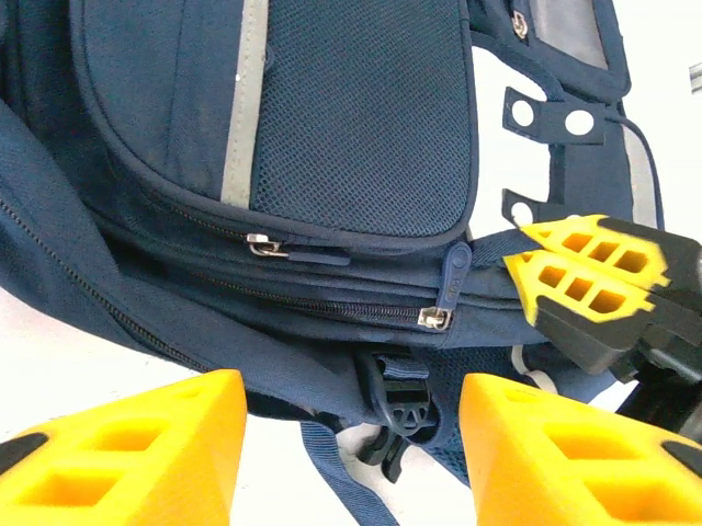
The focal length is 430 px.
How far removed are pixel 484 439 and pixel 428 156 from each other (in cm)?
13.3

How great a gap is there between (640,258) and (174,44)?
0.627 feet

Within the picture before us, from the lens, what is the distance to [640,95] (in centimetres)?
50.4

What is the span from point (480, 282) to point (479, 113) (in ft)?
0.29

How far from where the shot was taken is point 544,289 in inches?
7.11

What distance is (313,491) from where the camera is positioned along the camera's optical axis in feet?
0.73

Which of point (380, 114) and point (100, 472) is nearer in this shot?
point (100, 472)

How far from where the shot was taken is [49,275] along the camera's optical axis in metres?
0.12

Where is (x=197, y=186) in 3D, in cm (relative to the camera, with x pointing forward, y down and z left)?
(14.2, -2.5, 5.0)

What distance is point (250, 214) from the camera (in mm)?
146

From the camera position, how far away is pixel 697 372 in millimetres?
139

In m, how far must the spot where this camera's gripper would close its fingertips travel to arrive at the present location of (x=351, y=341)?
0.09

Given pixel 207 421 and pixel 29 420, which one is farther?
pixel 29 420

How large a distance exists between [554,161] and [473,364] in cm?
12.5

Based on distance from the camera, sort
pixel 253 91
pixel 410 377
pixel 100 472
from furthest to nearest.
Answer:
pixel 410 377 → pixel 253 91 → pixel 100 472

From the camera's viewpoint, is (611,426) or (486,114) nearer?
(611,426)

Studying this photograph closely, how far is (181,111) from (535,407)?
136 millimetres

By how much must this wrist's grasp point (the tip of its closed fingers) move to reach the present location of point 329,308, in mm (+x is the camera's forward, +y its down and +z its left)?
(77, -11, 9)

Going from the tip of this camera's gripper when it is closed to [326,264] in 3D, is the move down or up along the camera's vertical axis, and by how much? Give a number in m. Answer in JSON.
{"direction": "up", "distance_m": 0.028}

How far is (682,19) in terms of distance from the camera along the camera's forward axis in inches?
21.14

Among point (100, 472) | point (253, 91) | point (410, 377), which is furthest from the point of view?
point (410, 377)

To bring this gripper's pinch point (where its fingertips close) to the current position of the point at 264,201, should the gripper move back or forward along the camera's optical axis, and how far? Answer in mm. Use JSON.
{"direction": "forward", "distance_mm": 54}

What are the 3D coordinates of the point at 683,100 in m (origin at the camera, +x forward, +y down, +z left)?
(0.572, -0.217, -0.450)

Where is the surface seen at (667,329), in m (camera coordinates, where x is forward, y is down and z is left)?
(0.147, 0.024, -0.110)

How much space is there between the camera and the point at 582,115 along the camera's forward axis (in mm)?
241

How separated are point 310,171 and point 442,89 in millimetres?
83

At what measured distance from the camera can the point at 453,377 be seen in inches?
8.17
